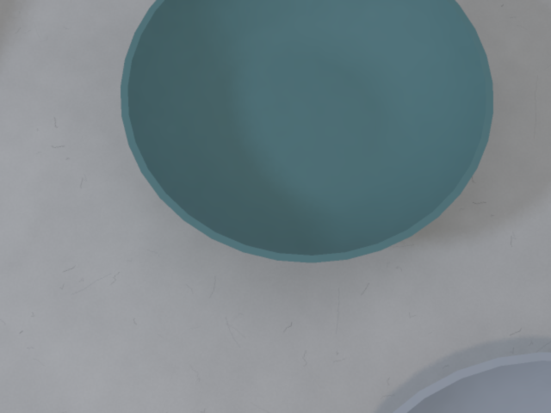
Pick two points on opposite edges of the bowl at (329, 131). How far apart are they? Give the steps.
Real size ≈ 14.6 cm
Endpoints: (125, 131), (489, 131)
Apparent size = 489 - 125 = 364 px
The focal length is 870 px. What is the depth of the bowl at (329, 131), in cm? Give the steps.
Distance = focal length * real size / apparent size = 870 * 14.6 / 364 = 34.9 cm
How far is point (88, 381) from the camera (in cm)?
34.5
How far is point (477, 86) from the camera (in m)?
0.36
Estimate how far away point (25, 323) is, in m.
0.35
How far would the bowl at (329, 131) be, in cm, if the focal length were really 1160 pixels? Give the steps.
Distance = focal length * real size / apparent size = 1160 * 14.6 / 364 = 46.5 cm
